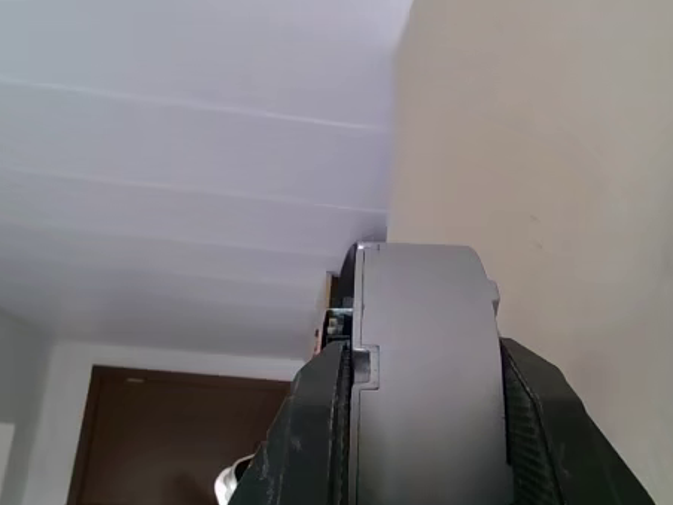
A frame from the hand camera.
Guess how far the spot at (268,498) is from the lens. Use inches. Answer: That's 2.5 inches.
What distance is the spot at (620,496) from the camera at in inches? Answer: That's 2.5 inches.
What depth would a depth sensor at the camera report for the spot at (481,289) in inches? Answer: I'd say 3.8 inches.
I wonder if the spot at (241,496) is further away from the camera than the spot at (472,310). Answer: No.
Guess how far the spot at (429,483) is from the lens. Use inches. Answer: About 3.1 inches from the camera.
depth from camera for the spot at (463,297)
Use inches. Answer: About 3.7 inches from the camera.
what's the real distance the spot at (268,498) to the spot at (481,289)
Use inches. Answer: ~2.0 inches
